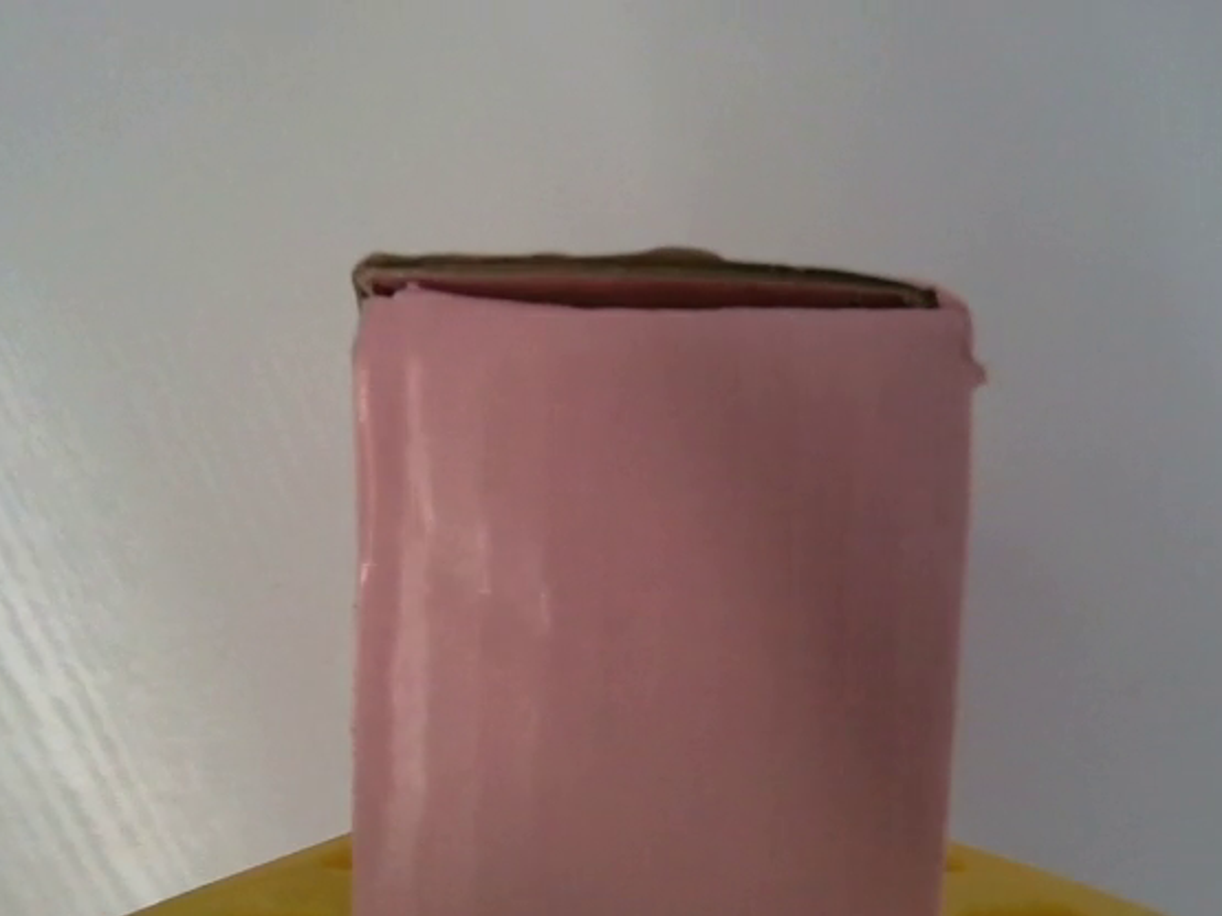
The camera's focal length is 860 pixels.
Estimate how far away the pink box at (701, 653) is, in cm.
6.1
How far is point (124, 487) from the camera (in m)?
0.17
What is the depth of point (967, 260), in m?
0.21
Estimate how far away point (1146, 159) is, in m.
0.21
